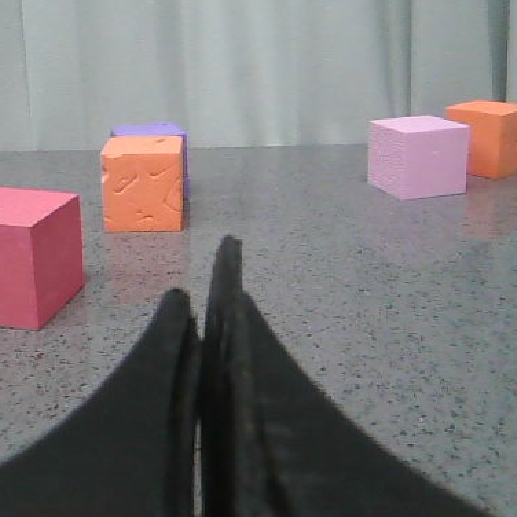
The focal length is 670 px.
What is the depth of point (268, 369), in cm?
9.0
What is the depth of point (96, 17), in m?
0.76
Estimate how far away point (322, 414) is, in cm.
7.9
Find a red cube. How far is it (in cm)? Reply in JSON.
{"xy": [10, 260], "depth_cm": 36.0}
